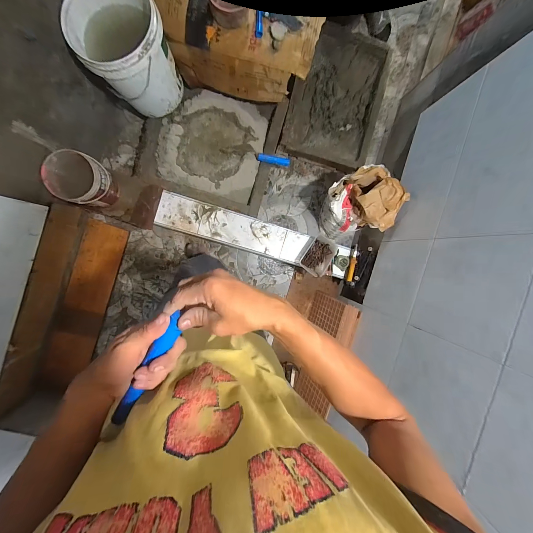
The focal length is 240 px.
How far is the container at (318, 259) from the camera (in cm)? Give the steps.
Edge pixels: (329, 240), (309, 273)
True span ≈ 18.7 cm
Span in pixels = sqrt((329 - 309)^2 + (273 - 240)^2) = 39 px
Distance = focal length * true span / span in pixels = 240 * 18.7 / 39 = 115.1 cm
